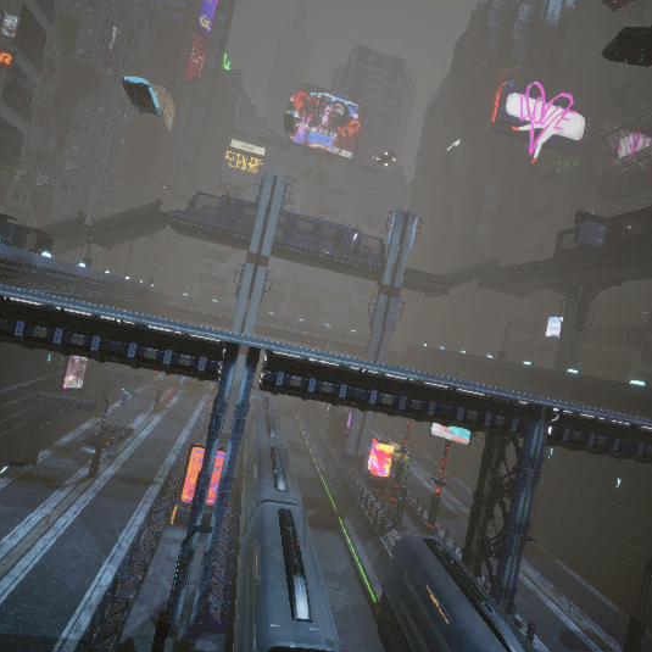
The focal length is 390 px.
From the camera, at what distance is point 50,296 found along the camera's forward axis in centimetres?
1673

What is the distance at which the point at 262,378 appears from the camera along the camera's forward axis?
16002 mm

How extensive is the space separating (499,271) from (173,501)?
40.3m

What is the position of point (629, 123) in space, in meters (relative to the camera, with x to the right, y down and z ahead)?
(38.99, -26.10, 51.77)

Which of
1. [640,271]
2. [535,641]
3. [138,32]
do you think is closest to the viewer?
[535,641]

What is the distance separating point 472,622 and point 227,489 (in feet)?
34.9

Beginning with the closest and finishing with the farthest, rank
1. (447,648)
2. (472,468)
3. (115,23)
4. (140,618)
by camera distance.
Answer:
(447,648) < (140,618) < (472,468) < (115,23)

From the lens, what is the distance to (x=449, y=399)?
56.0 feet

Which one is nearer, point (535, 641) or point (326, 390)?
point (326, 390)

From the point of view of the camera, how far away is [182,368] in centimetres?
1560

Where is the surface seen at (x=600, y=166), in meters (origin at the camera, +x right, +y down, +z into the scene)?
(37.19, -21.75, 54.55)

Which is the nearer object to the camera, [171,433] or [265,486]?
[265,486]

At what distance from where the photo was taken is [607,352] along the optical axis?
156 ft

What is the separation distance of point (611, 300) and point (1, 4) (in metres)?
74.2

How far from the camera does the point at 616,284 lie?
35013 mm

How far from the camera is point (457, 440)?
25.9 m

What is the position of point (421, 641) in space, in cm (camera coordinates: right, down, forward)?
(357, 1197, 1510)

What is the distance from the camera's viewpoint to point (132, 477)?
27.5 metres

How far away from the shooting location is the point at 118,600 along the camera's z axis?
1604 cm

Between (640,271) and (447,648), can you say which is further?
(640,271)

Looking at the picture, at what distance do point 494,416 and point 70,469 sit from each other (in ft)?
89.9

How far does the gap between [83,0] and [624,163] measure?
75.4 m

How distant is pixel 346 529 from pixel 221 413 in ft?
58.2
